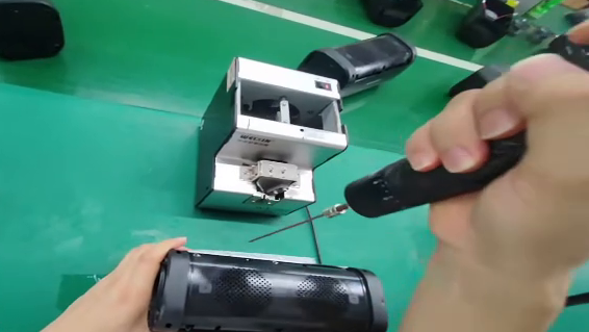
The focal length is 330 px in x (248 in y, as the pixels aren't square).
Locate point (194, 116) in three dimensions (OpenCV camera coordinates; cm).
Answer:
(-14.9, -9.7, 49.0)

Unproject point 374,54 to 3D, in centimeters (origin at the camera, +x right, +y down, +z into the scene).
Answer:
(12.1, -23.8, 64.8)

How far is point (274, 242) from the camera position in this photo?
1.393 ft

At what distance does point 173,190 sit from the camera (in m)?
0.399

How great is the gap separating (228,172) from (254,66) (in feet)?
0.488

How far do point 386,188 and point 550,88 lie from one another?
0.083 meters

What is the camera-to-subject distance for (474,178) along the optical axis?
17.6 cm

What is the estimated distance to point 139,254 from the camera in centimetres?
26.5

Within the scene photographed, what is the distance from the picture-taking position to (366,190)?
8.13 inches

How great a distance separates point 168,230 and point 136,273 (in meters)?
0.114

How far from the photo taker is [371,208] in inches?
8.04

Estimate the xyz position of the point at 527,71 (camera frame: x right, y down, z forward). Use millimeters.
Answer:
(76, -40, 146)

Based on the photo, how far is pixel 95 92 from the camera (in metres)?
0.442

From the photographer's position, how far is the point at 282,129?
34.6 centimetres

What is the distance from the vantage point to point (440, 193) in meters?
0.186

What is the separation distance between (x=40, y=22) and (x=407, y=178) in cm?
48.3

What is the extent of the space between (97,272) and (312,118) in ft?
1.132
